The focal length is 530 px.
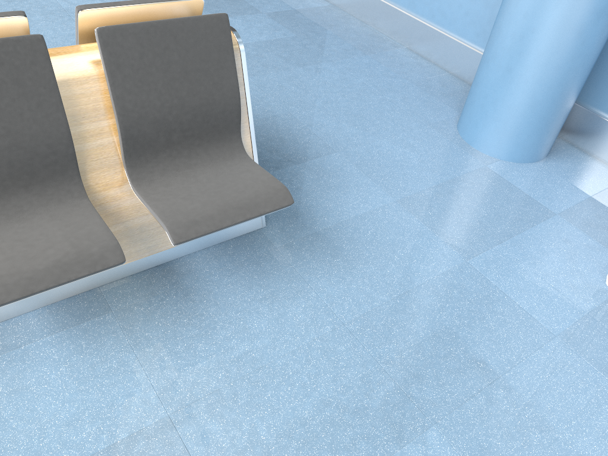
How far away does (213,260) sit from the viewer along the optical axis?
88.3 inches

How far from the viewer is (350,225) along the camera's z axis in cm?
253

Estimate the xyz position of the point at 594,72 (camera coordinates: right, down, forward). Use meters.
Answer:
(1.77, -0.95, 3.20)

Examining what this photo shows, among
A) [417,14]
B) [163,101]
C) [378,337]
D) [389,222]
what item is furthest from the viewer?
[417,14]

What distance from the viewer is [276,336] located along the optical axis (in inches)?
78.2

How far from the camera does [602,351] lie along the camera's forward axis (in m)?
2.14

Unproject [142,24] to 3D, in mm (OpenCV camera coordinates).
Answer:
(-553, -695, 1799)

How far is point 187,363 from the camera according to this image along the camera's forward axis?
73.0 inches

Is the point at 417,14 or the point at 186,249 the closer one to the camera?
the point at 186,249

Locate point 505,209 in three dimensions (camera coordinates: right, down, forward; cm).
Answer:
(107, -10, 279)

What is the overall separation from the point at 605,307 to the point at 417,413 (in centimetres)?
111

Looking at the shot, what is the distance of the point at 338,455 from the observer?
167cm

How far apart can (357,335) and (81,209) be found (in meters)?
1.11

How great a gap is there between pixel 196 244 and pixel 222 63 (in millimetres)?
757

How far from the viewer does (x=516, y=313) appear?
2.24 m

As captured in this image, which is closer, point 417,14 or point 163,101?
point 163,101

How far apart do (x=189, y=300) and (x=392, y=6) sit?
129 inches

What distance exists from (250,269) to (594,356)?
1437 mm

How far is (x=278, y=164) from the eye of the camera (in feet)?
9.29

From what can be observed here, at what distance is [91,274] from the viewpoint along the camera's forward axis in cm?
161

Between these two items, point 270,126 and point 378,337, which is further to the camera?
point 270,126

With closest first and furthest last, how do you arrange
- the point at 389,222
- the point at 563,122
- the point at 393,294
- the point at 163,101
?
the point at 163,101 < the point at 393,294 < the point at 389,222 < the point at 563,122

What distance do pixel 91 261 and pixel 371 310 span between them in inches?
43.0
